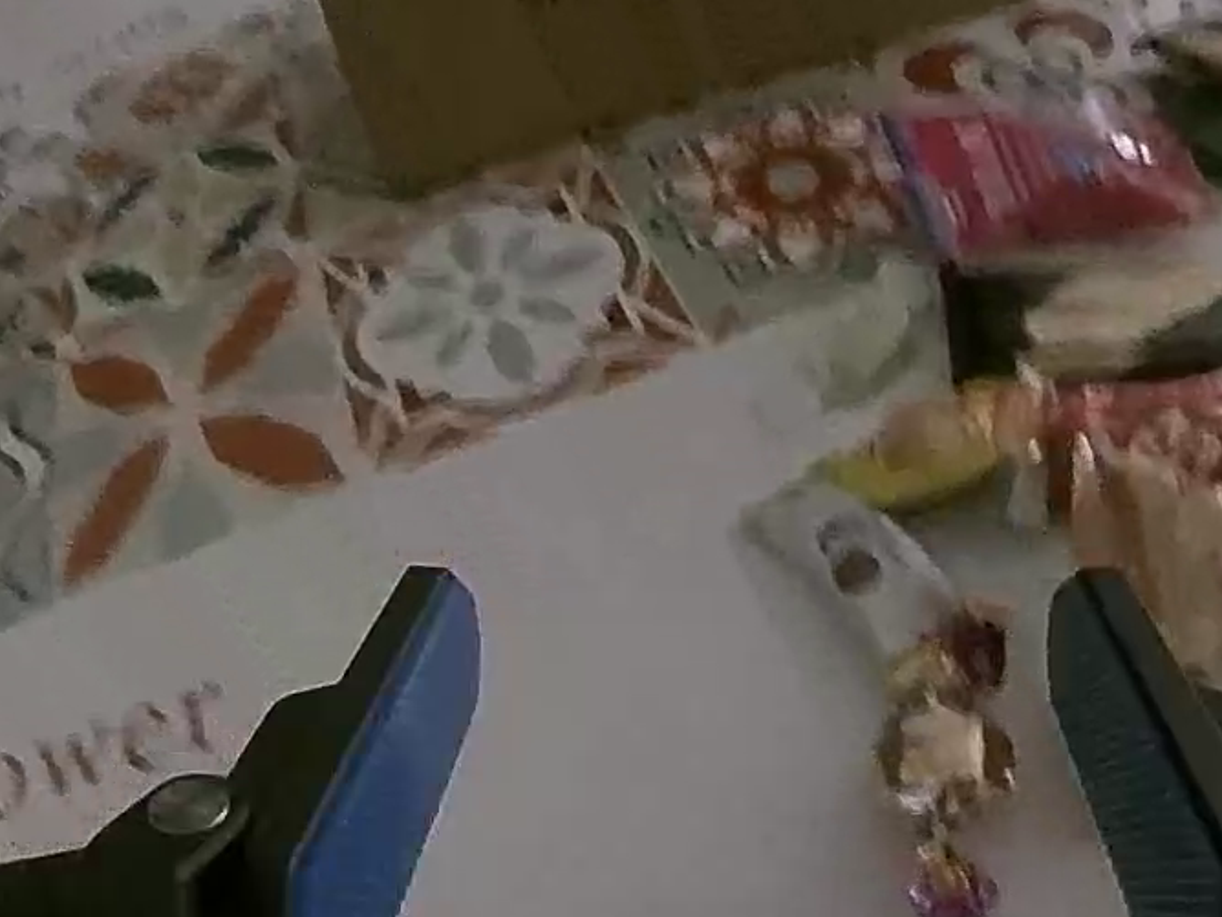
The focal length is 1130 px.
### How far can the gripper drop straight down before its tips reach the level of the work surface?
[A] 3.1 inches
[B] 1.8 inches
A

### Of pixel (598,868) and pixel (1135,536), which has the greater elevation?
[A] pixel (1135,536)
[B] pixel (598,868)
A

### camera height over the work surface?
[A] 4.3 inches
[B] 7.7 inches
B

